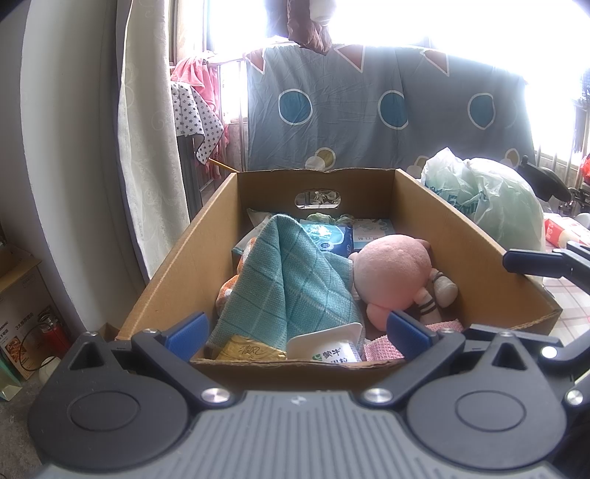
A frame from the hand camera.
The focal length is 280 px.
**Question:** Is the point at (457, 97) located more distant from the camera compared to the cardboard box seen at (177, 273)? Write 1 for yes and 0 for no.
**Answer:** 1

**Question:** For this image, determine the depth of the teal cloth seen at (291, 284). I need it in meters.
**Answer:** 0.244

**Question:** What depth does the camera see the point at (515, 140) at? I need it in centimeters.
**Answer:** 111.4

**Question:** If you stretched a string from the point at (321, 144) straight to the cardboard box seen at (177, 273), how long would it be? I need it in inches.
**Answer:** 62.6

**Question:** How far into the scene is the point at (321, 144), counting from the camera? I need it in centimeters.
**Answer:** 160.5

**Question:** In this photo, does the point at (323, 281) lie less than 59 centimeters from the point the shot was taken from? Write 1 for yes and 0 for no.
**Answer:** 1

